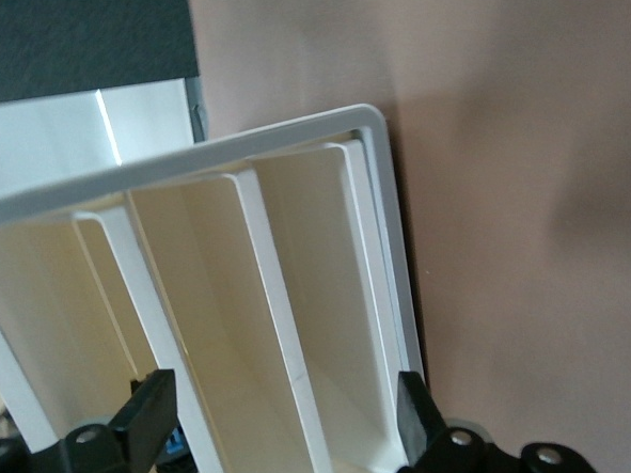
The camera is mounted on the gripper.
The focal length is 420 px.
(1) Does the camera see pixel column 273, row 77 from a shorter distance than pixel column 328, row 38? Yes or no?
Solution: No.
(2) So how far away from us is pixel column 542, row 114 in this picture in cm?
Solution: 16.2 centimeters.
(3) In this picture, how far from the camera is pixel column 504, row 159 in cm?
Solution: 18.4 centimeters.
